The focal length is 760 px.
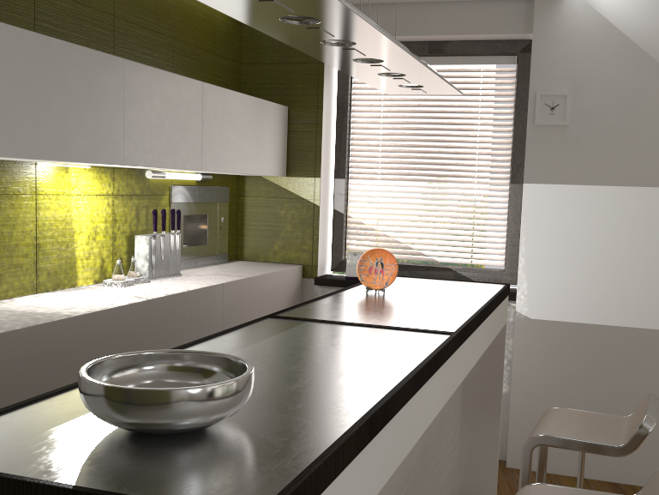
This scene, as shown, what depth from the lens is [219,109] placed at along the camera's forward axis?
3.94 metres

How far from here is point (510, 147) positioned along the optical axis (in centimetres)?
452

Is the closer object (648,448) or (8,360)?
(8,360)

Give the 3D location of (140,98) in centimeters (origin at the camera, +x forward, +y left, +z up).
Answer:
(329, 79, 63)

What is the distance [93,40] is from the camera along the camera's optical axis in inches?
138

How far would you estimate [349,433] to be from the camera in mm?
1369

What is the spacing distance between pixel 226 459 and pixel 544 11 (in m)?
3.57

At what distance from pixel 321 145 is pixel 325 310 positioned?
2.12 meters

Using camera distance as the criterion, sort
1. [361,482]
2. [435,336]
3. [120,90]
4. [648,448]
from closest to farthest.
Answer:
[361,482], [435,336], [120,90], [648,448]

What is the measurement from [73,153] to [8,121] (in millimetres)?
332

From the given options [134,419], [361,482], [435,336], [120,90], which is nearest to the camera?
[134,419]

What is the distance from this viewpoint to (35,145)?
107 inches

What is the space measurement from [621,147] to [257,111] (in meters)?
2.02

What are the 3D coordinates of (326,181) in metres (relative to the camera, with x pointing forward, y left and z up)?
(4.83, 0.02, 0.42)

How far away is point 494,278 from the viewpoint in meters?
4.56

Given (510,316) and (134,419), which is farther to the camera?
(510,316)

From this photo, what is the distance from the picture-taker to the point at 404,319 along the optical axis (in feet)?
8.63

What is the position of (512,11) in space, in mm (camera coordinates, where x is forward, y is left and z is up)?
(4286, -1032, 1331)

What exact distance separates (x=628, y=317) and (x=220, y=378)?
314cm

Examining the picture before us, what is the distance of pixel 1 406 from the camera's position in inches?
96.0

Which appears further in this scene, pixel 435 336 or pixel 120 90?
pixel 120 90

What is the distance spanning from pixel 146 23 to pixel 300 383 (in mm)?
2715

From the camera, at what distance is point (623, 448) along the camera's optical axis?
2.51 metres
